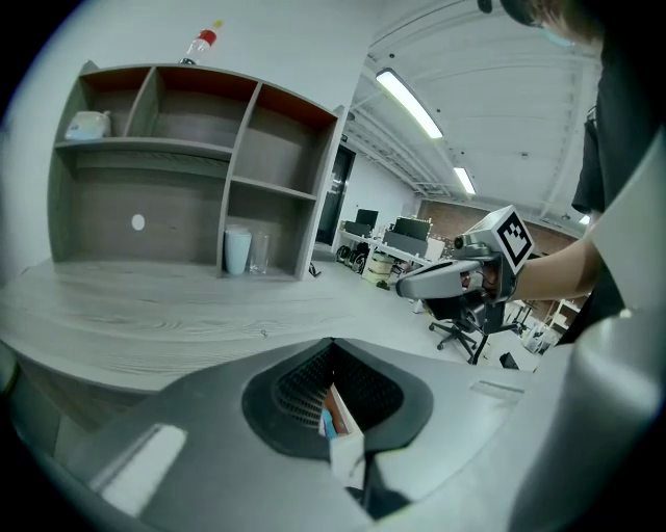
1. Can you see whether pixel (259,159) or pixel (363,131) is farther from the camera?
Pixel (363,131)
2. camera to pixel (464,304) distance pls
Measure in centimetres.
18 centimeters
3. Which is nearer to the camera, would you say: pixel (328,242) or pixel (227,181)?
Pixel (227,181)
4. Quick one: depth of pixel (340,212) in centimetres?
371 centimeters
